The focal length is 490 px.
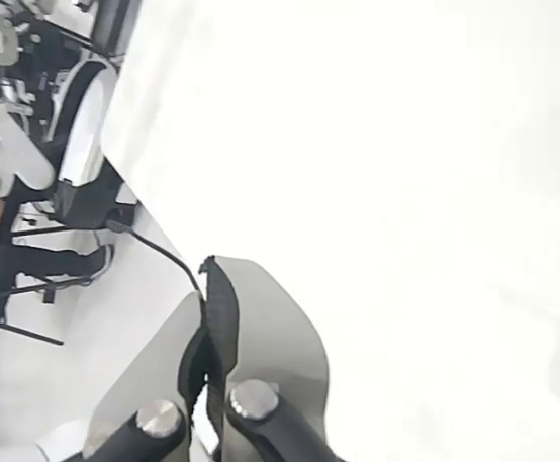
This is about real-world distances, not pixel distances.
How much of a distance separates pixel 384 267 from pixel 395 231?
0.079ft

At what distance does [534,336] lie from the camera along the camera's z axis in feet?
0.786

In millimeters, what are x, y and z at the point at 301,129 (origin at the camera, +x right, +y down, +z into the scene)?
(16, -77, 390)

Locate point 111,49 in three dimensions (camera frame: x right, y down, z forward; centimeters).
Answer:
(-85.6, -90.4, 235.9)

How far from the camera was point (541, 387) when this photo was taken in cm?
23.2

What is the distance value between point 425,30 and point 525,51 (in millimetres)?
68

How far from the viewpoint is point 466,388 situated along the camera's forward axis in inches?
10.00

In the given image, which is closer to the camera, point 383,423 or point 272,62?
point 383,423

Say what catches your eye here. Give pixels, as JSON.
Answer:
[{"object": "tie", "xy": [179, 262]}]

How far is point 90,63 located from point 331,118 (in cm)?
176.7

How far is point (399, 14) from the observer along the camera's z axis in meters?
0.344

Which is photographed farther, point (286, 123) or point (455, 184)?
point (286, 123)

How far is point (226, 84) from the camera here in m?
0.480

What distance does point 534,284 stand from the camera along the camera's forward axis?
9.68 inches

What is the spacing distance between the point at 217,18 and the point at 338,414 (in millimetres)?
418

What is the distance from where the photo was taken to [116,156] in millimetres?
656

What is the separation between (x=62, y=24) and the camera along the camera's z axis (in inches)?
100.24

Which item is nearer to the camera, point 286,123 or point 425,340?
point 425,340
